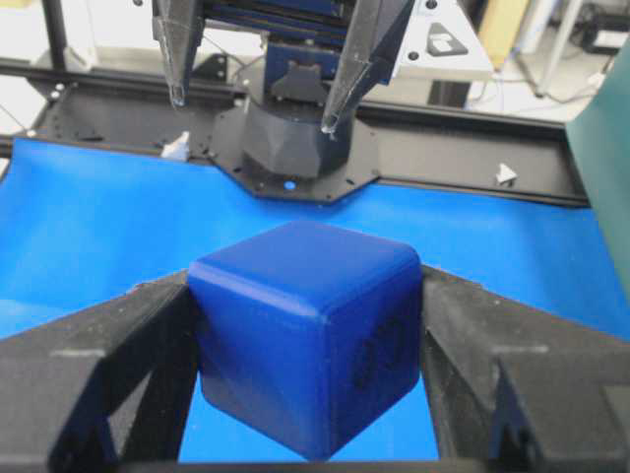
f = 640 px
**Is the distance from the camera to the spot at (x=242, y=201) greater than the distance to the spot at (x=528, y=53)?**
No.

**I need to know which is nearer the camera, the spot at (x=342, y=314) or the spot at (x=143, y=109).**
The spot at (x=342, y=314).

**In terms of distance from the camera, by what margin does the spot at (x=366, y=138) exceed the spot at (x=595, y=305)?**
0.115 meters.

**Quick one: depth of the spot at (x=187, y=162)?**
0.721 meters.

